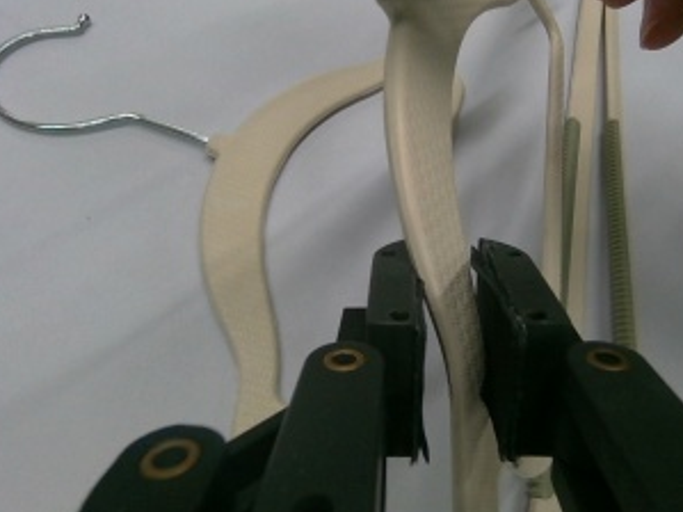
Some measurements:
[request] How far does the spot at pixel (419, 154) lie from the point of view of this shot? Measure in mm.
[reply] Its depth is about 85 mm.
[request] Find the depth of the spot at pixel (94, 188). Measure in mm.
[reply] About 157 mm.
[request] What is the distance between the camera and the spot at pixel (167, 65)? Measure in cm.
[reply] Its depth is about 18.6 cm.
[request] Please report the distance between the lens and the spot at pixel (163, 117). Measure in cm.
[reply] Estimated at 17.4 cm.
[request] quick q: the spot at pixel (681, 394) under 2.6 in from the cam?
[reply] no
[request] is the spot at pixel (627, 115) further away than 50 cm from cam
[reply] no
